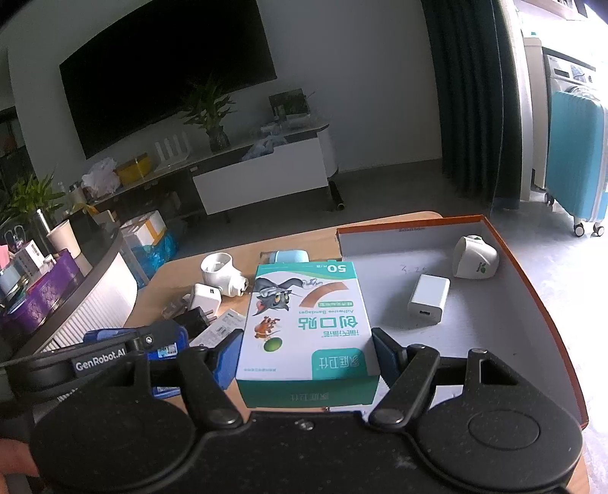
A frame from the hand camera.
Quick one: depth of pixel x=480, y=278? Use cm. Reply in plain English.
The distance from the camera to pixel x=480, y=278 is 30.4 cm.

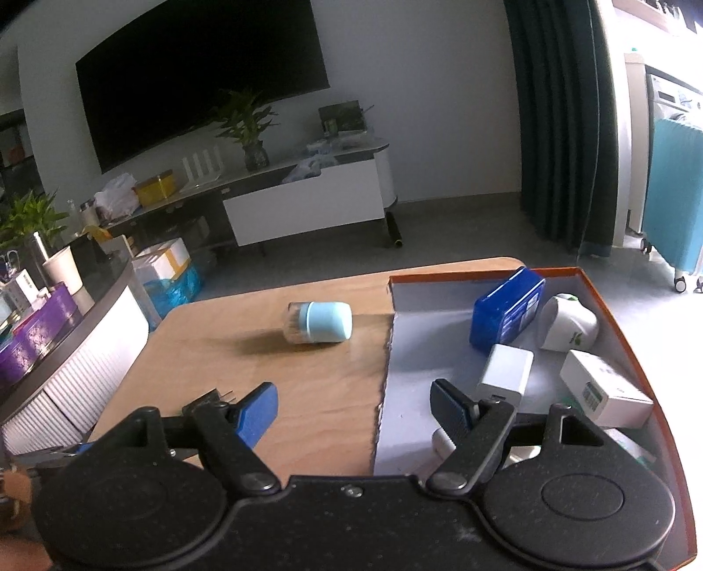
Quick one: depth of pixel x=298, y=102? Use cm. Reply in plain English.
The distance from the camera to pixel x=298, y=102 is 127.4 cm.

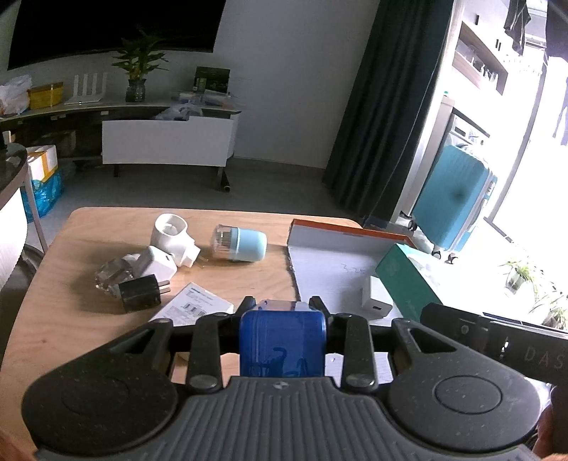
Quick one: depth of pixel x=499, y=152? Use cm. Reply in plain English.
The distance from the camera to pixel x=499, y=152 is 182.0 cm.

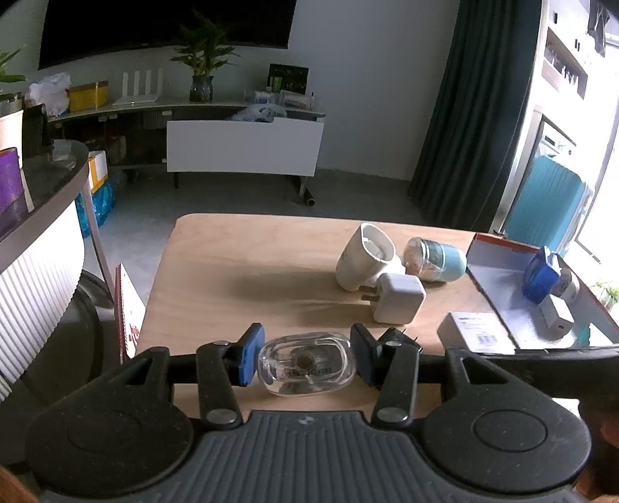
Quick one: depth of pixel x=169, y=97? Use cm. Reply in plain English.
The distance from the camera to pixel x=169, y=97 is 108.8 cm.

